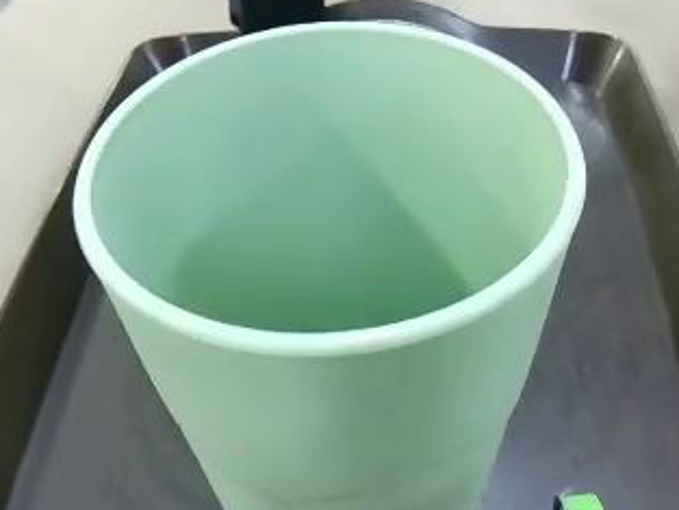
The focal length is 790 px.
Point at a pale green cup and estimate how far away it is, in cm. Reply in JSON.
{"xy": [326, 215], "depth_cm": 19.2}
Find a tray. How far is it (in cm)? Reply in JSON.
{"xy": [641, 402], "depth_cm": 27.3}
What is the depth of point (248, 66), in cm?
16.3
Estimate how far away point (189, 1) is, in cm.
54.3
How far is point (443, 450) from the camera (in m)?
0.134
